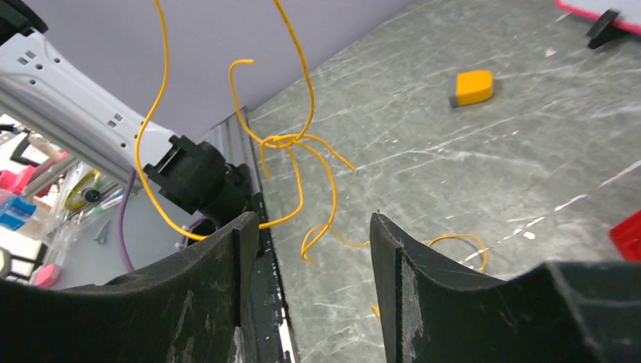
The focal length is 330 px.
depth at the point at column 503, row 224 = 317 millimeters.
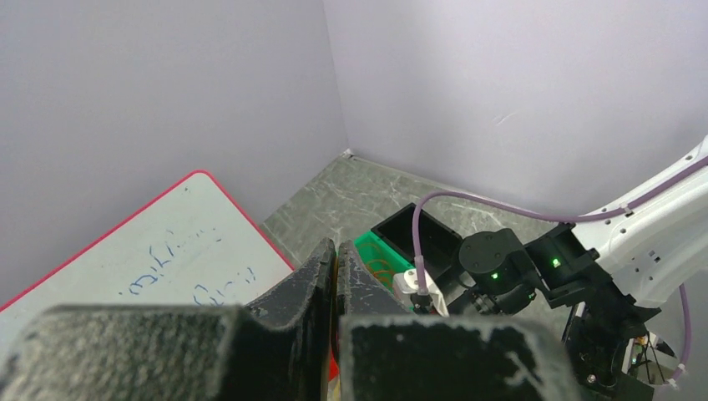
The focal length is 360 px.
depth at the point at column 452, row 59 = 773 millimeters.
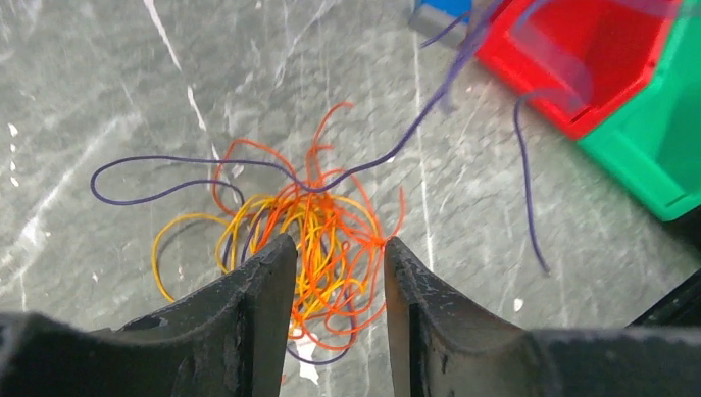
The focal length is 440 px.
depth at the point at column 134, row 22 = 284 millimeters.
